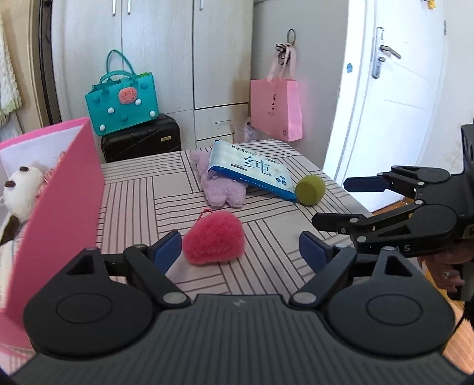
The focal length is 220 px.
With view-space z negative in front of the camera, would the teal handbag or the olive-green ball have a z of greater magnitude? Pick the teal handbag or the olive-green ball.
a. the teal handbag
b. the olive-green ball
a. the teal handbag
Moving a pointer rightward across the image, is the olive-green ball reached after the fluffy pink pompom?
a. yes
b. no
a. yes
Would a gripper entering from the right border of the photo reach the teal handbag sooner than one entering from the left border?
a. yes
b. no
b. no
